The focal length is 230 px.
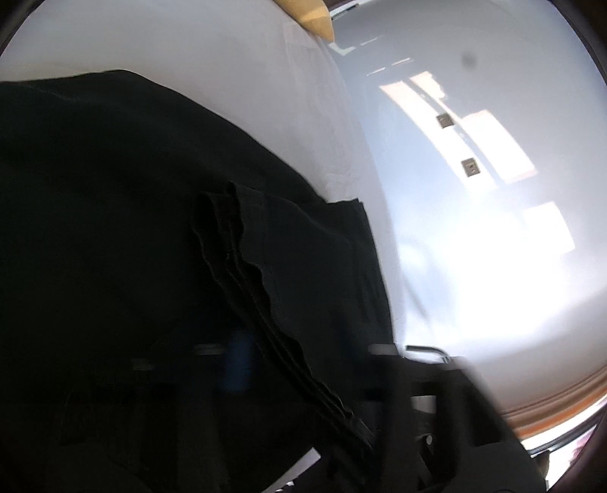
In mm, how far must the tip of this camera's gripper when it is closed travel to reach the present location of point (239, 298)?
38

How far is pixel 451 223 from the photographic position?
3.701ft

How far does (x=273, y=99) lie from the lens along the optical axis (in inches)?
9.91

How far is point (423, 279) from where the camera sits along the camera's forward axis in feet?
3.970

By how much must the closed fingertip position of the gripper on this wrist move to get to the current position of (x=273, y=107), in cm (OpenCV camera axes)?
(-3.1, -20.8, 11.7)

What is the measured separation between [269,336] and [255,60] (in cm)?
33.9

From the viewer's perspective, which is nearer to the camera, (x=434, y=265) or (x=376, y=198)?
(x=376, y=198)

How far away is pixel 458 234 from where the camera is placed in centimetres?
110.7

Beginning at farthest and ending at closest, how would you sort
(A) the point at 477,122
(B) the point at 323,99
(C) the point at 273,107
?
(A) the point at 477,122, (B) the point at 323,99, (C) the point at 273,107

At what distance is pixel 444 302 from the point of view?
1135mm

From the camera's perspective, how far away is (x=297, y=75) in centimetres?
34.0

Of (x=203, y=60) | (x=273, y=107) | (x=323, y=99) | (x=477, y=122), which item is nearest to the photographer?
(x=203, y=60)

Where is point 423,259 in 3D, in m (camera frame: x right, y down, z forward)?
(0.722, 0.065, 1.214)

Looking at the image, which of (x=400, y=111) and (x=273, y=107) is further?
(x=400, y=111)

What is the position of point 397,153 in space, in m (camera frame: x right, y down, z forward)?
(0.622, -0.605, 1.297)

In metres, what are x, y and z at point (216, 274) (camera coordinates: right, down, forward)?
(-0.051, 0.016, 0.137)

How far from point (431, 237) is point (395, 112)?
0.879m

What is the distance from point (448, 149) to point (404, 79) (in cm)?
67.5

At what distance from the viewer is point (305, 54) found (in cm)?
42.2

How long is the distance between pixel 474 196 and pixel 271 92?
1.324m

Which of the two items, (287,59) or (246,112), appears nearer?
(246,112)

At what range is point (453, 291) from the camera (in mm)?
1113

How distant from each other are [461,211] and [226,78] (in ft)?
4.462

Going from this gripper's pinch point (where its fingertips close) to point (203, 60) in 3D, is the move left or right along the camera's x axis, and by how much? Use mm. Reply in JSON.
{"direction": "left", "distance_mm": 98}

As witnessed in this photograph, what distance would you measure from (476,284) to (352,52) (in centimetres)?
215.0

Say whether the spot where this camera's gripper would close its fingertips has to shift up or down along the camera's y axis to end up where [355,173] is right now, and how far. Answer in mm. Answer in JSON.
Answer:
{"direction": "up", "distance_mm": 176}

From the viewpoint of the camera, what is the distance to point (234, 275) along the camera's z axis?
14.1cm
